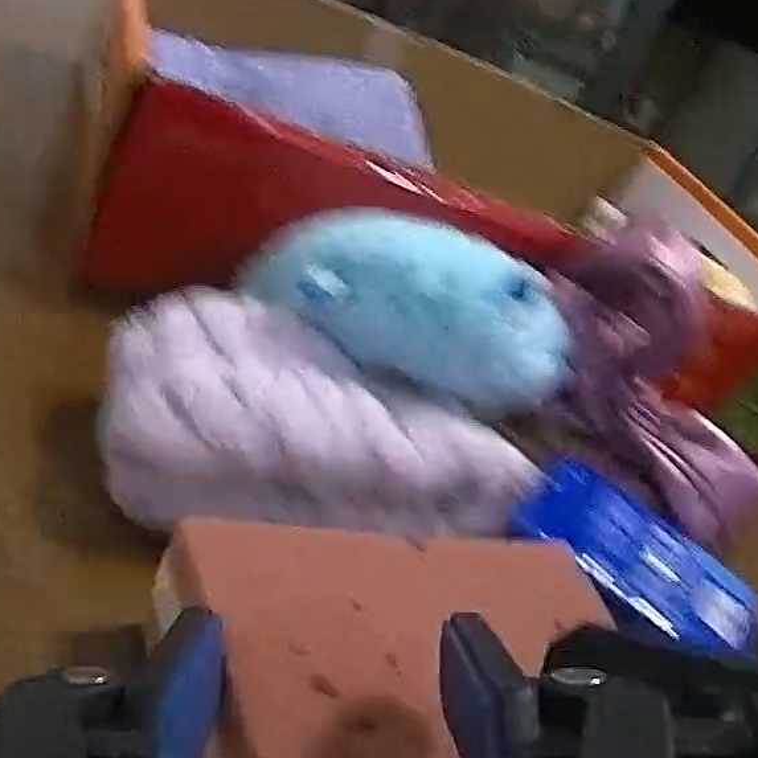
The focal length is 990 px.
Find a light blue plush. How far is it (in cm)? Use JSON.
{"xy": [420, 300], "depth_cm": 23.8}
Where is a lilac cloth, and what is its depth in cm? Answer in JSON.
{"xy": [228, 413], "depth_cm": 21.3}
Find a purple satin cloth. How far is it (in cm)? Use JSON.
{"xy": [632, 300], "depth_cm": 28.6}
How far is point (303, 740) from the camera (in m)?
0.14
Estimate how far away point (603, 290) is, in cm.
29.2
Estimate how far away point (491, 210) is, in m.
0.30
